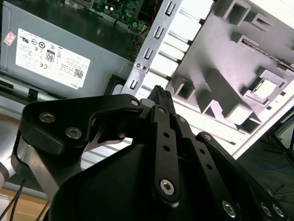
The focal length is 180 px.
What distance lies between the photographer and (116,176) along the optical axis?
0.221ft

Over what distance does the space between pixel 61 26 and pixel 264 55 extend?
13.54 inches

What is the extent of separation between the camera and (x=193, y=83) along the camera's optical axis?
36.3 centimetres

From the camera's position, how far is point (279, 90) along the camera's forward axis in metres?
0.373

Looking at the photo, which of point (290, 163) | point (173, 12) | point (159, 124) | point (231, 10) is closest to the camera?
point (159, 124)

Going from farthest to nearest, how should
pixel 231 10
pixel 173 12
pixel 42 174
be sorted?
1. pixel 231 10
2. pixel 173 12
3. pixel 42 174

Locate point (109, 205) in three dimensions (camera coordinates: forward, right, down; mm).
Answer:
(57, -12, 30)

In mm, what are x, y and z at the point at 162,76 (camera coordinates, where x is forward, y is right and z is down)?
(374, 33, -68)

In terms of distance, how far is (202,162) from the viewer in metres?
0.085

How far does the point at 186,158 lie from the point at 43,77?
195 millimetres

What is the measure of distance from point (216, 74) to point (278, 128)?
1.332 meters

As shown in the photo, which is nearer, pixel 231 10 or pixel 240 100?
pixel 240 100

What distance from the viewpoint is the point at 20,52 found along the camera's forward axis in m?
0.199

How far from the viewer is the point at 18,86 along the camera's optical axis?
0.210 metres

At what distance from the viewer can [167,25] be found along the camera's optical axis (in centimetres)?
16.5

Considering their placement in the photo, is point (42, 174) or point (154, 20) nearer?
point (42, 174)

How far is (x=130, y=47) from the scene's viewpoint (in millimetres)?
240

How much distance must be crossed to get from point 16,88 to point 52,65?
0.054 meters

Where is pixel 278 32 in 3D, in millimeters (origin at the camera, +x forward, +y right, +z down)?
(316, 232, -135)

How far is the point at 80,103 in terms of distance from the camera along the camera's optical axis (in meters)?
0.093

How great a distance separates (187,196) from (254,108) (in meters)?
0.396

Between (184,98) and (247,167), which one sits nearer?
(184,98)

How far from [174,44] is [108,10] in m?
0.130
